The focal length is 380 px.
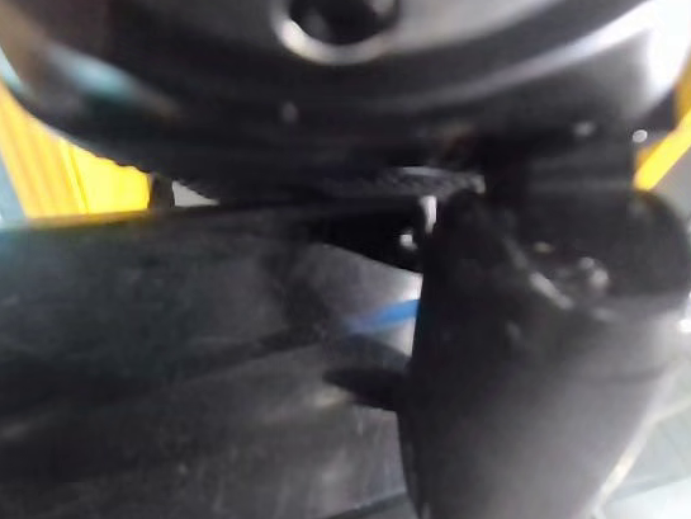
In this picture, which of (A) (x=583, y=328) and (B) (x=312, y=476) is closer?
(A) (x=583, y=328)

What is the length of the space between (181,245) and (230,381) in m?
0.028

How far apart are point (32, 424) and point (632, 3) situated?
0.105m

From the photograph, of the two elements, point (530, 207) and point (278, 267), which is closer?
point (530, 207)

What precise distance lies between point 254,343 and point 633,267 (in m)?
0.063

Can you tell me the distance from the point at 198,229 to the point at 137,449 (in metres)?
0.044

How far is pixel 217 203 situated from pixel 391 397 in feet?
0.178

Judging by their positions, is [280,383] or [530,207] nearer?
[530,207]

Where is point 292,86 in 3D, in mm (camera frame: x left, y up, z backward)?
(6, 20, -45)

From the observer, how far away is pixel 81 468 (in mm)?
68

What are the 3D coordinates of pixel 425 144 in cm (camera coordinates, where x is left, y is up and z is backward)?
(-1.0, 1.5, -5.0)

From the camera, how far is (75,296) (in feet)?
0.216

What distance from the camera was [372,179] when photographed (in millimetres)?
63

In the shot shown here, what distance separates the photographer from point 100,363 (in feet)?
0.222

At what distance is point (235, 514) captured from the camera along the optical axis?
74 mm

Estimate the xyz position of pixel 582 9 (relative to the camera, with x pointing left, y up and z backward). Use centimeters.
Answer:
(-2.4, 2.5, -4.0)

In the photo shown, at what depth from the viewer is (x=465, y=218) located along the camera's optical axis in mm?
51

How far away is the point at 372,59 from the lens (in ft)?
0.145

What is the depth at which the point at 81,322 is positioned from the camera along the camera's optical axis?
2.61 inches

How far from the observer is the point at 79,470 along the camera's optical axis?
67 mm

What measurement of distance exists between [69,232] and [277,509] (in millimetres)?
68
